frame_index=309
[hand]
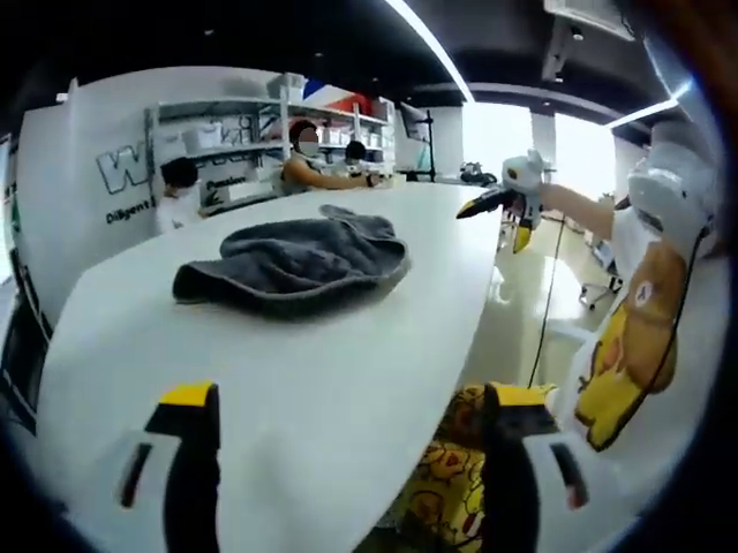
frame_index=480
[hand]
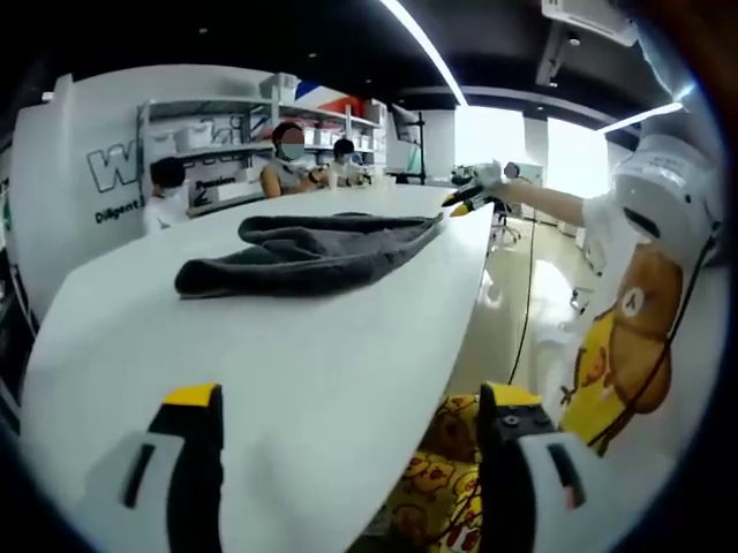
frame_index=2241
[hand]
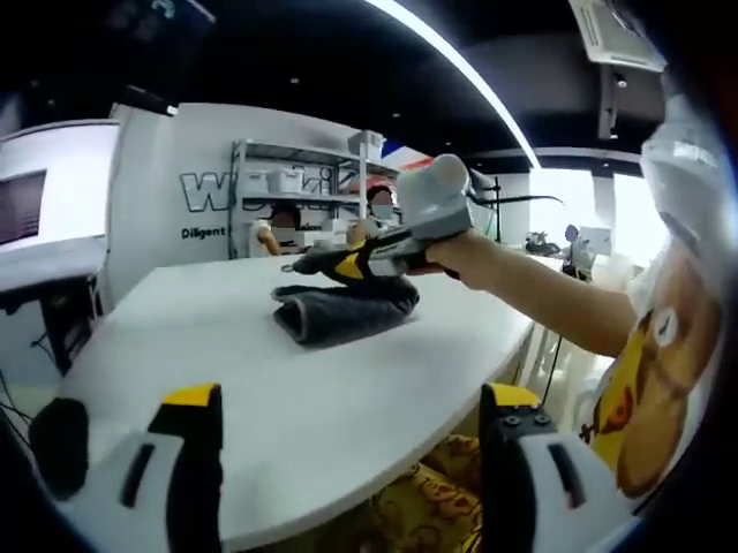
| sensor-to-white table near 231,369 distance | 0.2 meters |
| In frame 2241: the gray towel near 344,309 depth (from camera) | 0.3 meters |
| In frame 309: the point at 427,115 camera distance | 2.1 meters |
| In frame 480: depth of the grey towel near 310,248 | 0.3 meters |
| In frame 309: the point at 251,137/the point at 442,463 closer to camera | the point at 442,463 |
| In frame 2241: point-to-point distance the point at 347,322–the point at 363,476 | 0.2 meters |
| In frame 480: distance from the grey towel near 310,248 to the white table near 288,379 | 0.2 meters |
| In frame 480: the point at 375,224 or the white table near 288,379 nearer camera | the white table near 288,379 |
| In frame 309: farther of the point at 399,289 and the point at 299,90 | the point at 299,90 |
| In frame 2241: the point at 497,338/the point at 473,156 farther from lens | the point at 473,156 |
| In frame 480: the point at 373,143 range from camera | 5.0 meters |
